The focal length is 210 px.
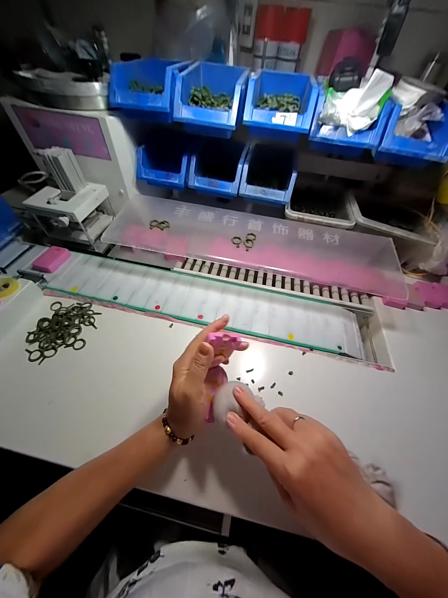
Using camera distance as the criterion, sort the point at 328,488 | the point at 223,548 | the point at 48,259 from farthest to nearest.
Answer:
the point at 48,259 → the point at 223,548 → the point at 328,488

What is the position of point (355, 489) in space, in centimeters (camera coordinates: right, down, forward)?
(11.8, 17.2, 18.7)

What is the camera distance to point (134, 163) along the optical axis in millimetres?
506

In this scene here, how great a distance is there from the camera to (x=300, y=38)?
51.5 cm

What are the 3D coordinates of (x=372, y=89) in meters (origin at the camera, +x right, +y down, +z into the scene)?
(0.238, -0.336, 0.333)

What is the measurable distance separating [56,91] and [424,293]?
913 millimetres

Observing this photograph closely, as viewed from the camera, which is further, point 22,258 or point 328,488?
point 22,258

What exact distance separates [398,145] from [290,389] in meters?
0.471

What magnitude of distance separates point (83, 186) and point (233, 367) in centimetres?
54.9

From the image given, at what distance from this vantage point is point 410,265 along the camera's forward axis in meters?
0.544

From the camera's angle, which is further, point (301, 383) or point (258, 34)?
point (258, 34)

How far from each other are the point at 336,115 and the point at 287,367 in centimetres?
45.6

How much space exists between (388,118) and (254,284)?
1.230 ft

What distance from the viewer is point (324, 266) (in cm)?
47.9

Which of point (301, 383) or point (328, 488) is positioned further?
point (301, 383)

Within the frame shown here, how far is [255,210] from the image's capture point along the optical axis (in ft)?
2.322

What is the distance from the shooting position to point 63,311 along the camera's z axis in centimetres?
42.1

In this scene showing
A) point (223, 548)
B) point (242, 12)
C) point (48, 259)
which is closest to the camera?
point (223, 548)

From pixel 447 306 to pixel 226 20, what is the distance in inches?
30.87

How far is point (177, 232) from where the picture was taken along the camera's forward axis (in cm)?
54.4

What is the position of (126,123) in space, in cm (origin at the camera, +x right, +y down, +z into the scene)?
(-21.0, -37.8, 44.9)

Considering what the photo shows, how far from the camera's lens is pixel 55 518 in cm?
20.2

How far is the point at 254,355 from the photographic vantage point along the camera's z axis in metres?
0.401
